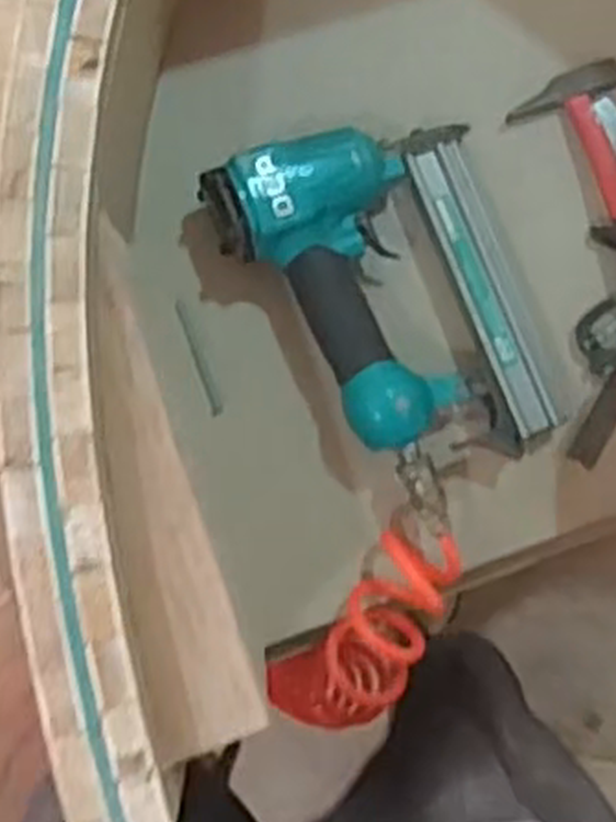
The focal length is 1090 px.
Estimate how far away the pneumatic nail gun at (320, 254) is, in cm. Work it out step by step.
Edges: (308, 134), (409, 444)
True size ≈ 19.8 cm
Size in the image = √((409 − 308)² + (444 − 134)²) = 326 px
Distance from the camera = focal length × true size ÷ size in the image = 1090 × 19.8 ÷ 326 = 66.2 cm
